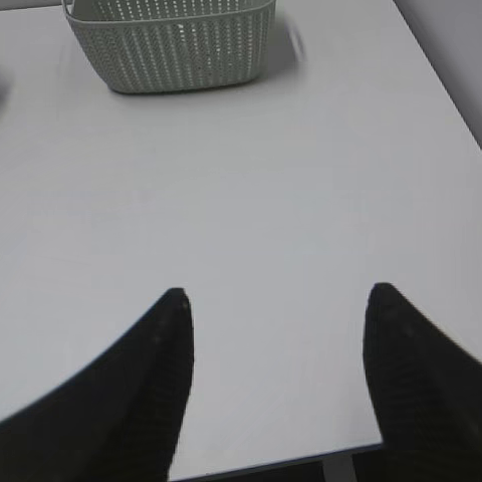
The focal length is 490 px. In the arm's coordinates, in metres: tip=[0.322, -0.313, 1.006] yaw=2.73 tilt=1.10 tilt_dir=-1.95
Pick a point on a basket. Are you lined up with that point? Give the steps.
Basket: at (145, 45)
Where the gripper would land if lowered straight down: below the picture
Error right in the picture ≈ -0.134 m
Error up in the picture ≈ 0.376 m
Picture right, in the arm's axes = (cos(yaw), sin(yaw)) = (cos(2.73), sin(2.73)) = (-0.916, 0.400)
Picture up, in the arm's axes = (-sin(yaw), cos(yaw)) = (-0.400, -0.916)
Move = error right × picture right + error up × picture up = -0.134 × (-0.916, 0.400) + 0.376 × (-0.400, -0.916) = (-0.028, -0.398) m
Target = tip + move = (0.322, -0.313) + (-0.028, -0.398) = (0.294, -0.711) m
Length of the move = √((-0.028)² + (-0.398)²) = 0.399 m
Lined up (within 0.02 m)? 0.399 ≥ 0.02, so no
